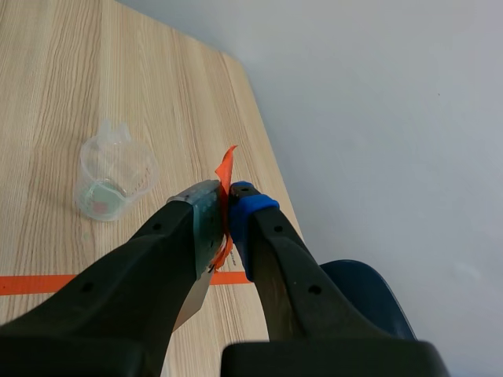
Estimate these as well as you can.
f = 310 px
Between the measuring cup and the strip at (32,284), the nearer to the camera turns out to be the strip.
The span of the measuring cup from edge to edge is 10.9 cm.
